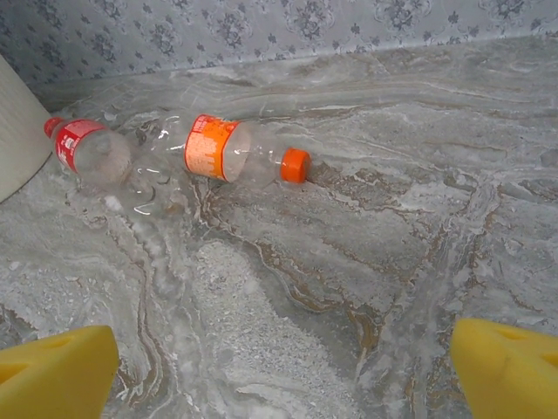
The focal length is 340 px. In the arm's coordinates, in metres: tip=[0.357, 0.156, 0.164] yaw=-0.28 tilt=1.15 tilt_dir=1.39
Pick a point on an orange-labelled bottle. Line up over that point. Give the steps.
Orange-labelled bottle: at (231, 150)
Going straight down, the gripper lands: below the picture
Gap right in the picture ≈ -0.066 m
Gap up in the picture ≈ 0.206 m
Picture right, in the arm's axes = (cos(yaw), sin(yaw)) = (cos(-0.28), sin(-0.28)) = (0.961, -0.276)
Picture up, in the arm's axes = (-sin(yaw), cos(yaw)) = (0.276, 0.961)
Move = gap right * picture right + gap up * picture up = -0.066 * (0.961, -0.276) + 0.206 * (0.276, 0.961) = (-0.007, 0.216) m
New position = tip + move = (0.357, 0.156) + (-0.007, 0.216) = (0.350, 0.372) m
Distance to move = sqrt((-0.007)^2 + 0.216^2) = 0.216 m
Lined up to begin with (within 0.02 m)? 0.216 >= 0.02, so no
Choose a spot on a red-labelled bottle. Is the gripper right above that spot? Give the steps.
Red-labelled bottle: at (87, 148)
Going straight down, the gripper lands: below the picture
Gap right in the picture ≈ -0.216 m
Gap up in the picture ≈ 0.236 m
Picture right, in the arm's axes = (cos(yaw), sin(yaw)) = (cos(-0.28), sin(-0.28)) = (0.961, -0.276)
Picture up, in the arm's axes = (-sin(yaw), cos(yaw)) = (0.276, 0.961)
Move = gap right * picture right + gap up * picture up = -0.216 * (0.961, -0.276) + 0.236 * (0.276, 0.961) = (-0.142, 0.286) m
New position = tip + move = (0.357, 0.156) + (-0.142, 0.286) = (0.215, 0.442) m
Distance to move = sqrt((-0.142)^2 + 0.286^2) = 0.319 m
Lined up (within 0.02 m)? 0.319 >= 0.02, so no
